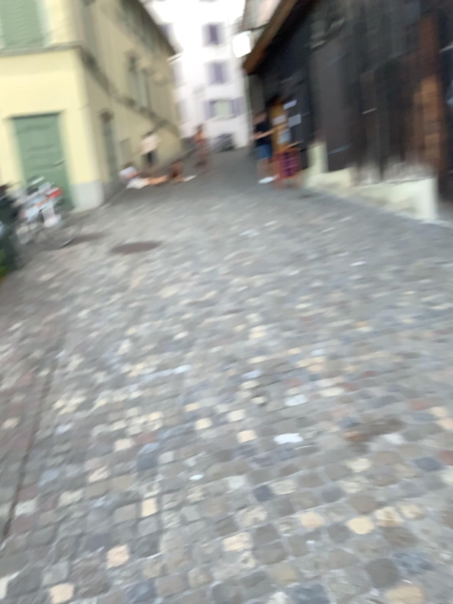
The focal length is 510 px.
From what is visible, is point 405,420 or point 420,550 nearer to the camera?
point 420,550

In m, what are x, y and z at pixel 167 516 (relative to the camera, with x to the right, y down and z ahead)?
(-0.22, 0.83, 1.91)

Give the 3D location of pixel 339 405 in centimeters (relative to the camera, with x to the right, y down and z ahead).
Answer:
(57, 55, 253)

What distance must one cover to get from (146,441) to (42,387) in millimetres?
1084

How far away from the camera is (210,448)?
231cm

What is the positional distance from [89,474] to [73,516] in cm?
26

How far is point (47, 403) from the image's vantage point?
2957mm

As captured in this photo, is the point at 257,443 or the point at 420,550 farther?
the point at 257,443

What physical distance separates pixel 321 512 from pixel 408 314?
215 cm

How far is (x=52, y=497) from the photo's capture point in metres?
2.12

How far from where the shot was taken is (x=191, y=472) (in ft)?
7.07

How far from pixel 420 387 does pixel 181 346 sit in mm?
1607

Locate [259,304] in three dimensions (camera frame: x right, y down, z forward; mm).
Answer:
(285, 75, 4246)

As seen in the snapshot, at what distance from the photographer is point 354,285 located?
4449 mm

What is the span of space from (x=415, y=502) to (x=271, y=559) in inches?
22.3

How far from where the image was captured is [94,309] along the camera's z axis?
4.66m

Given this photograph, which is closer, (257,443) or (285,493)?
(285,493)

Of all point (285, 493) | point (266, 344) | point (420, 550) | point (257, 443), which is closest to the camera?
point (420, 550)

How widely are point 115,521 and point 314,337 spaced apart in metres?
1.91

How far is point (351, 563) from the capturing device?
159 cm

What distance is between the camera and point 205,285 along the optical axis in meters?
4.98

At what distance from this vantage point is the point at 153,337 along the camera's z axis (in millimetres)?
3783

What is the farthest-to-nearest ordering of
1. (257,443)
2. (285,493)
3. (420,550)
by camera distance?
1. (257,443)
2. (285,493)
3. (420,550)
